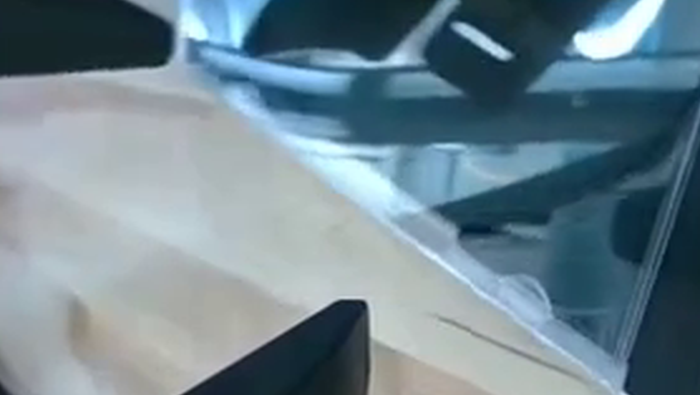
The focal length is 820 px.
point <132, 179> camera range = 0.227 m
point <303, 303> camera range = 0.176 m
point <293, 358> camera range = 0.088 m
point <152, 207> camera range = 0.221 m
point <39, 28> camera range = 0.191 m
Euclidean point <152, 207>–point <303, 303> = 0.064 m
